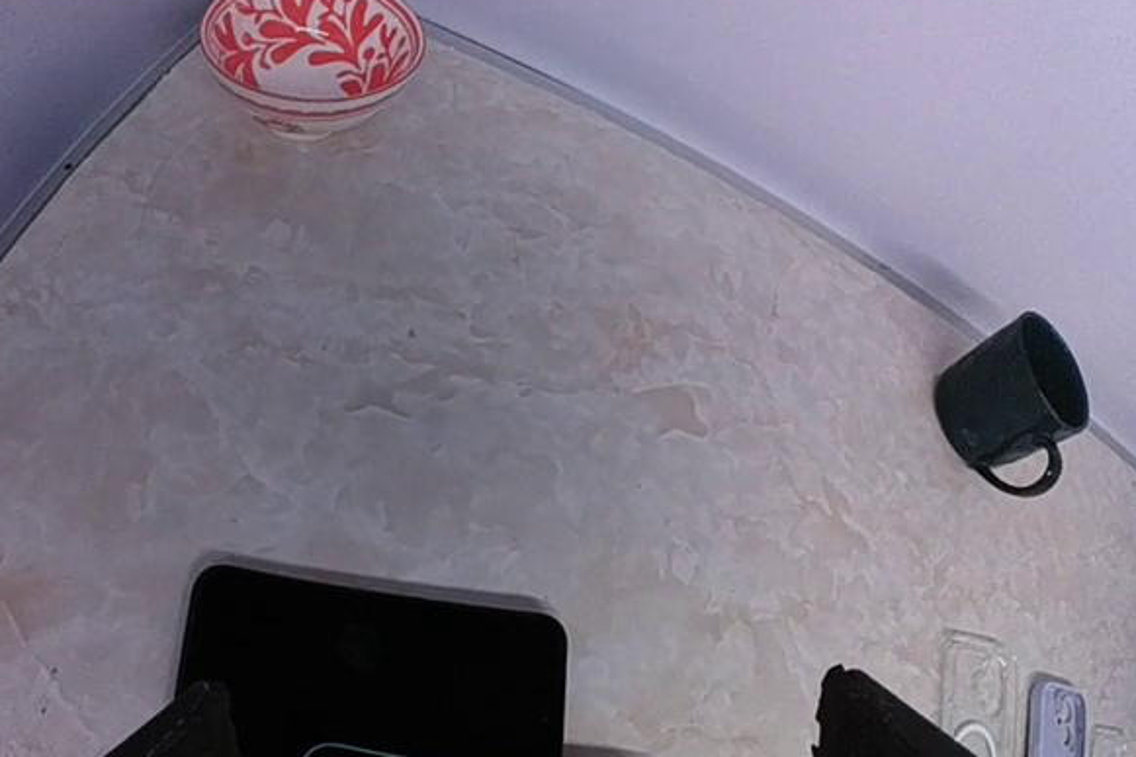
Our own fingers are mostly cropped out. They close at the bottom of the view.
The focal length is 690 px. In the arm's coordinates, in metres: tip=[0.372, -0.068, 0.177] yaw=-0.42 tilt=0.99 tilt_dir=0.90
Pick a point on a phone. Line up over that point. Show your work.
Phone: at (323, 664)
Going straight down, the gripper lands at: (370, 720)
Error right in the image ≈ -0.017 m
Error up in the image ≈ 0.020 m
Image right, in the arm's axes = (cos(yaw), sin(yaw)) = (cos(-0.42), sin(-0.42)) = (0.913, -0.408)
Image up, in the arm's axes = (-sin(yaw), cos(yaw)) = (0.408, 0.913)
Move = error right * image right + error up * image up = -0.017 * (0.913, -0.408) + 0.020 * (0.408, 0.913) = (-0.007, 0.025) m
Target = tip + move = (0.372, -0.068) + (-0.007, 0.025) = (0.365, -0.043) m
Length of the move = sqrt((-0.007)^2 + 0.025^2) = 0.026 m
Already lined up (within 0.02 m)? 0.026 >= 0.02, so no
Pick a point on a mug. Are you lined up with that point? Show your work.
Mug: at (1013, 400)
Going straight down, the gripper lands at: (370, 720)
Error right in the image ≈ 0.369 m
Error up in the image ≈ 0.154 m
Image right, in the arm's axes = (cos(yaw), sin(yaw)) = (cos(-0.42), sin(-0.42)) = (0.913, -0.408)
Image up, in the arm's axes = (-sin(yaw), cos(yaw)) = (0.408, 0.913)
Move = error right * image right + error up * image up = 0.369 * (0.913, -0.408) + 0.154 * (0.408, 0.913) = (0.400, -0.010) m
Target = tip + move = (0.372, -0.068) + (0.400, -0.010) = (0.772, -0.078) m
Length of the move = sqrt(0.400^2 + (-0.010)^2) = 0.400 m
Lined up (within 0.02 m)? 0.400 >= 0.02, so no
